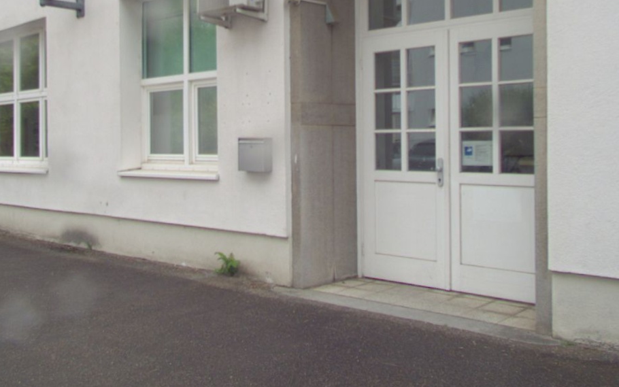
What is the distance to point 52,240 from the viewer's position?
9223 millimetres

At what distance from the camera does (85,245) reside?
8681 millimetres

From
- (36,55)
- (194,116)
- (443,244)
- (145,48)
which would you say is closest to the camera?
(443,244)

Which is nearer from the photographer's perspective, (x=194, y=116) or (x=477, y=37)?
(x=477, y=37)

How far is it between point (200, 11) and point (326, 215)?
9.91 ft

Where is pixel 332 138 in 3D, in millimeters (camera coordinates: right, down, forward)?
(218, -518, 6603)

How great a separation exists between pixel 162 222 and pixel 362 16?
3118 millimetres

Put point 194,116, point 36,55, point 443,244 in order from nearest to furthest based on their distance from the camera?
point 443,244
point 194,116
point 36,55

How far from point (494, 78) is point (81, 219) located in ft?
18.0

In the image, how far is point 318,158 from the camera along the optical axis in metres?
6.46

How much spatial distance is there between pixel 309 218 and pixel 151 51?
3.50m

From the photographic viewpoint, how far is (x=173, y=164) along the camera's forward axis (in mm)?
7889

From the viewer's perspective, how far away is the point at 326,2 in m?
6.43

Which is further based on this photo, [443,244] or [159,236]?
[159,236]

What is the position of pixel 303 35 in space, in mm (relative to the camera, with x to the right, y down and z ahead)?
(-64, -1425, 6248)

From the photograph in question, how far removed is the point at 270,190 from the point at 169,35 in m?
2.94

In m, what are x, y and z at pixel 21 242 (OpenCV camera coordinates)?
(-4.14, 0.70, 9.42)

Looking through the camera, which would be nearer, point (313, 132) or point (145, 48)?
point (313, 132)

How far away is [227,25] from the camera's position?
674cm

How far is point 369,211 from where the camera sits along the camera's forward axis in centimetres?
687

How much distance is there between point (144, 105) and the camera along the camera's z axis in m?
8.20

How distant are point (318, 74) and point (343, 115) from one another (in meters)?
0.52

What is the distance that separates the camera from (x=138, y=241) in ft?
26.0
